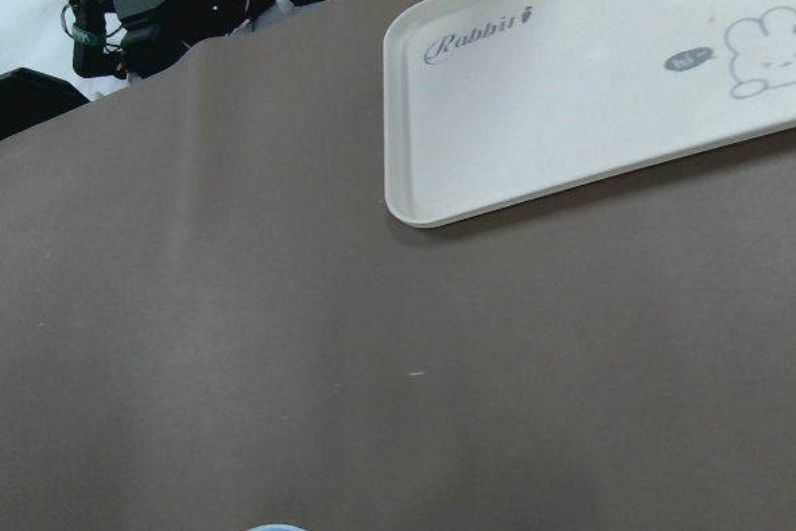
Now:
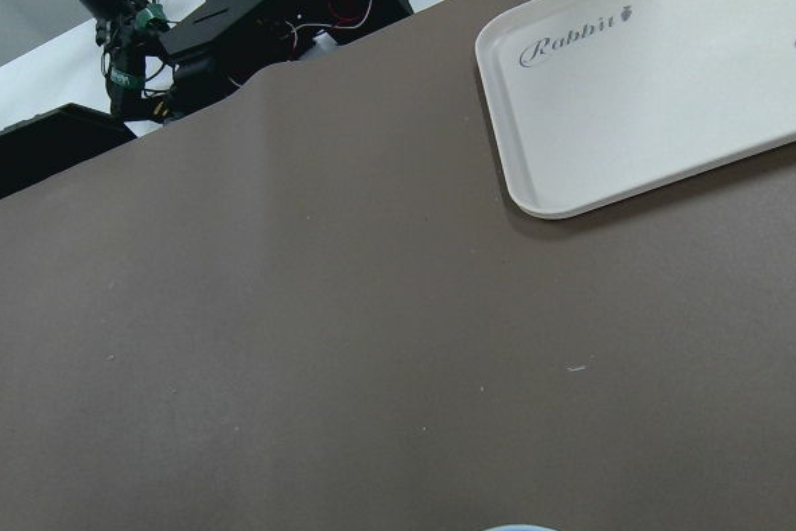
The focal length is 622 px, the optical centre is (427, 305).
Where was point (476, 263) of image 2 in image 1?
[352, 264]
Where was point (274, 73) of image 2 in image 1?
[209, 49]
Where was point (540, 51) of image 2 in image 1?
[444, 49]
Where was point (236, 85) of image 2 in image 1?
[185, 51]
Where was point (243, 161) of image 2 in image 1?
[172, 138]
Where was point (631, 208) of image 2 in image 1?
[490, 222]
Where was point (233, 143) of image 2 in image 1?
[167, 119]
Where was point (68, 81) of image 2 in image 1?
[41, 28]
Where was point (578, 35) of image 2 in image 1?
[480, 34]
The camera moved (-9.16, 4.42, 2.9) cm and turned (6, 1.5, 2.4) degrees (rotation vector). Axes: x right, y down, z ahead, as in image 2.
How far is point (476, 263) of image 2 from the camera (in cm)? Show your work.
In image 1: (352, 264)
Lens distortion: small
Corrected for the turn = (352, 264) rotated by (-6, -1.5, -2.4) degrees = (335, 333)
Disparity in x = 335 − 476 = -141 px
Pixels from centre = 335 − 427 = -92 px
Depth = (focal length × move right − pixels from centre × move ahead) ÷ disparity = (622 × (-9.16) − (-92) × 2.9) ÷ (-141) = (-5697.52 − (-266.8)) ÷ (-141) = -5430.72 ÷ (-141) = 38.5 cm
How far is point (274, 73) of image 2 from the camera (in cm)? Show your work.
In image 1: (209, 49)
Lens distortion: small
Corrected for the turn = (209, 49) rotated by (-6, -1.5, -2.4) degrees = (190, 130)
Disparity in x = 190 − 274 = -84 px
Pixels from centre = 190 − 427 = -237 px
Depth = (focal length × move right − pixels from centre × move ahead) ÷ disparity = (622 × (-9.16) − (-237) × 2.9) ÷ (-84) = (-5697.52 − (-687.3)) ÷ (-84) = -5010.22 ÷ (-84) = 59.6 cm
